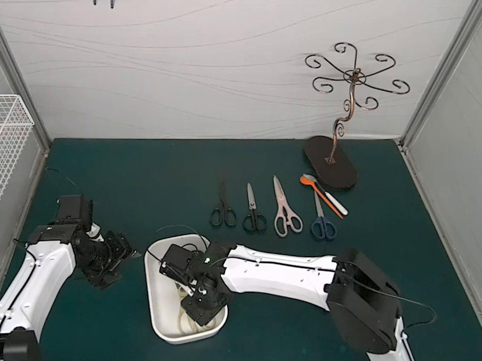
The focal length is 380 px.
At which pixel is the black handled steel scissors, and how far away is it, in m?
(255, 221), 1.038 m
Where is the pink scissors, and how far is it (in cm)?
(287, 219), 104.3 cm
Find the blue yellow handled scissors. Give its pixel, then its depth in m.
(322, 227), 1.026 m
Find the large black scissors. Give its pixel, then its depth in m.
(225, 214), 1.060 m
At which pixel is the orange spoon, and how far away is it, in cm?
(303, 180), 113.9 cm
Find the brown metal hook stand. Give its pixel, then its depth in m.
(330, 159), 1.160 m
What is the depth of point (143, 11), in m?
0.938
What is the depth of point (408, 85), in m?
0.908
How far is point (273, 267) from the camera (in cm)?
57.3
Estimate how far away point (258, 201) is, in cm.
108.9
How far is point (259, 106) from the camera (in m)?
1.220
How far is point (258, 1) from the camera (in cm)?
91.2
